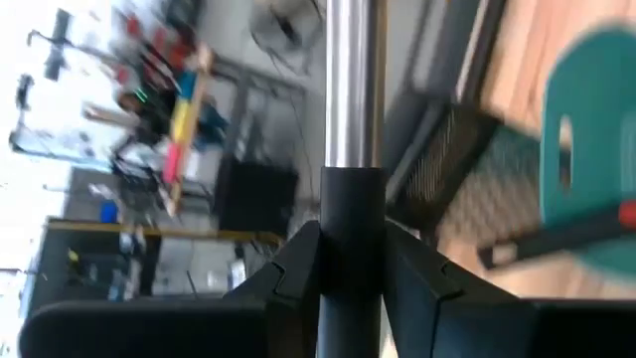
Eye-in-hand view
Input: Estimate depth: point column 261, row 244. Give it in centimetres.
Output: 259.7 centimetres
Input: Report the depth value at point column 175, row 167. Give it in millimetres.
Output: 2080 millimetres
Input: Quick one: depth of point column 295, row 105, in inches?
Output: 99.6 inches
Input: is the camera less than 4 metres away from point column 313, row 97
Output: Yes
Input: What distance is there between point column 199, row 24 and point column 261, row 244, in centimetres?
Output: 260.2 centimetres
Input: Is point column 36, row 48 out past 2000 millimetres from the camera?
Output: Yes
